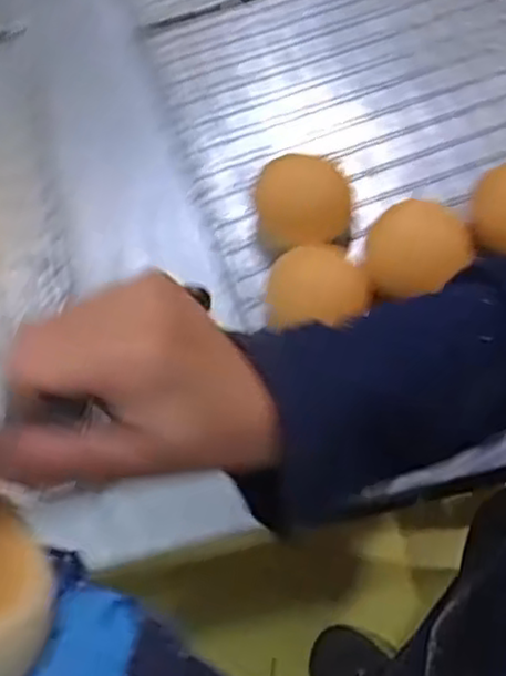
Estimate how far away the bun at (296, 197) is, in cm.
63.4
